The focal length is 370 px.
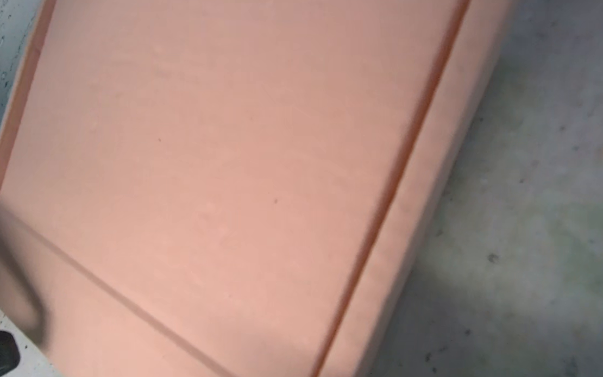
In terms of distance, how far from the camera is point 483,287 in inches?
4.11

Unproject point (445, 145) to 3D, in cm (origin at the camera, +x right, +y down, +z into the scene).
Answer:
(2.6, -0.7, 7.4)

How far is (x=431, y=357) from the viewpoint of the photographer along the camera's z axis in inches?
4.09

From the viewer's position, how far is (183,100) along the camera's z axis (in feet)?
0.338

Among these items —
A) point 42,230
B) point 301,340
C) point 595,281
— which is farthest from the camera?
point 42,230

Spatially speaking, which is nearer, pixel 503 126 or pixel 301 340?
pixel 301 340

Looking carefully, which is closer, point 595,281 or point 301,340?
point 301,340

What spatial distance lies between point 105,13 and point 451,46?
11.1 cm

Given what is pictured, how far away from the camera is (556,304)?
0.098 m

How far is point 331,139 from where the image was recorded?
0.272ft

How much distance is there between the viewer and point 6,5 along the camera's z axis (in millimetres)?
241

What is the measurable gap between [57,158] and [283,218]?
93mm

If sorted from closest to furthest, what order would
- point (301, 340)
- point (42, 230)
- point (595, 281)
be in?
1. point (301, 340)
2. point (595, 281)
3. point (42, 230)

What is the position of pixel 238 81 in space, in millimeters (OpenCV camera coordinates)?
(-17, -25, 97)

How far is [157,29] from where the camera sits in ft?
0.373

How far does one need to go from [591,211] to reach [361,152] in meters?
0.063

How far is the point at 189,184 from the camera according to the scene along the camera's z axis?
0.096 meters

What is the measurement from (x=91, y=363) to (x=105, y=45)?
0.098 metres

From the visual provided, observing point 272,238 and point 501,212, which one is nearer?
point 272,238

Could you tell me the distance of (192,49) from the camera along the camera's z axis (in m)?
0.106

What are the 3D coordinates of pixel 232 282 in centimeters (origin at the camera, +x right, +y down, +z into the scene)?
(-1.7, 2.1, 8.5)

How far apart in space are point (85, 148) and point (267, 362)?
9.0 centimetres

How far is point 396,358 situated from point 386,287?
0.046 metres
